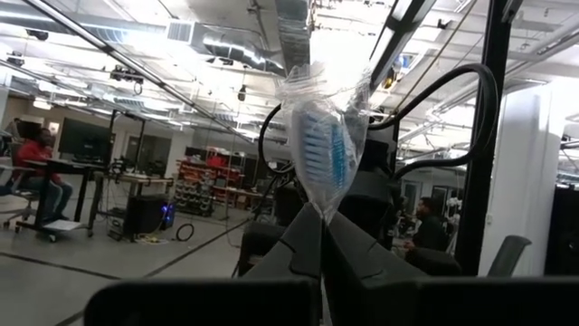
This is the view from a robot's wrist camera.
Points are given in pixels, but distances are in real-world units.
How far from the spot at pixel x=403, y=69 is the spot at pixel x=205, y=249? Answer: 3.46m
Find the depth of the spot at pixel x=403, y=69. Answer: 3.13m
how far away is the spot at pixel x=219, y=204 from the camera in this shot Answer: 5.64m
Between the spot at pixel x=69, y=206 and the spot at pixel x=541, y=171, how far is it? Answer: 5.69m
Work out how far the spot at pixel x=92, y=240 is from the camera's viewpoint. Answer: 3.72m
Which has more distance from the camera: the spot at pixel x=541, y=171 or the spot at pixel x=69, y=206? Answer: The spot at pixel x=69, y=206
